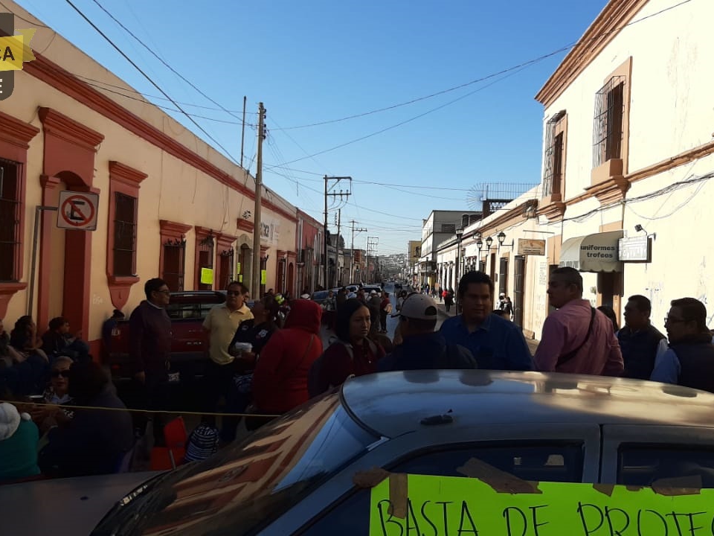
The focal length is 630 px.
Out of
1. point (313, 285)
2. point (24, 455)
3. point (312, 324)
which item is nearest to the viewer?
point (24, 455)

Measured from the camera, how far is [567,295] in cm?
446

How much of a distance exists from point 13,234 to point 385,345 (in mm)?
6217

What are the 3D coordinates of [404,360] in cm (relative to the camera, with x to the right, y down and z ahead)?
(27, 51, 347)

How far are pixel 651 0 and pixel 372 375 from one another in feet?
35.3

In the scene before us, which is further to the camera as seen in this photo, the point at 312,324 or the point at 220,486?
the point at 312,324

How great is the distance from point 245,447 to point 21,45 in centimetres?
848

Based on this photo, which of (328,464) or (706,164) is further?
(706,164)

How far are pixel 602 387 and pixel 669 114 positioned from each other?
9.27m

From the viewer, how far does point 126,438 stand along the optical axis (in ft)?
12.9

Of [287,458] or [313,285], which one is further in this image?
[313,285]

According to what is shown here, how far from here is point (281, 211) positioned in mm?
30216

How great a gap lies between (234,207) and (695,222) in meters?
14.9

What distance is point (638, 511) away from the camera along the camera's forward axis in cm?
166

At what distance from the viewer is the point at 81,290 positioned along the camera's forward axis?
10.8 metres

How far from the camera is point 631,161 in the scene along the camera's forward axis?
11.6 m

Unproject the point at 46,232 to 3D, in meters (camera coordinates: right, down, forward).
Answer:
(-4.70, -0.53, 9.64)

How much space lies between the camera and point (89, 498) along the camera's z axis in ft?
10.0

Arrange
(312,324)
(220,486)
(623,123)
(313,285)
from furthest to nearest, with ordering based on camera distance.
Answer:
(313,285) → (623,123) → (312,324) → (220,486)

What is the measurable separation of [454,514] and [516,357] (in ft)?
8.08

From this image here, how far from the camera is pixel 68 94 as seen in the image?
10196mm

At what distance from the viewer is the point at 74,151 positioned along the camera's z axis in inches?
411

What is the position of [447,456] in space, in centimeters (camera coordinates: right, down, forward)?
(25, 52, 172)
